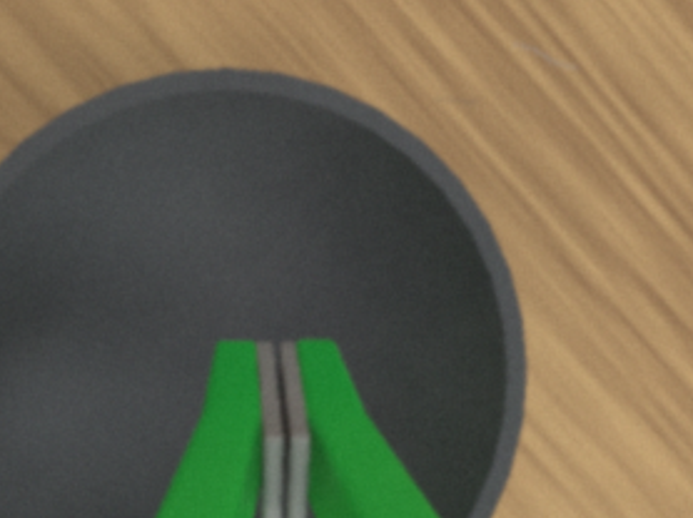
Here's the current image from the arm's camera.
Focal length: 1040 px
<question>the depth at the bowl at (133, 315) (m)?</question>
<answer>0.158</answer>
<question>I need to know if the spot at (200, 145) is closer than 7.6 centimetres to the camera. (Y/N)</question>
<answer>N.</answer>
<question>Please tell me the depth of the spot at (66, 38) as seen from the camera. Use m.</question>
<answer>0.156</answer>
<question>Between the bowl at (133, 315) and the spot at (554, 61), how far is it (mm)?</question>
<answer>81</answer>
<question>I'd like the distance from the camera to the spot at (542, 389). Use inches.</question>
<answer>7.1</answer>
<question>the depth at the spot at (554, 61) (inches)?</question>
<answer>6.9</answer>
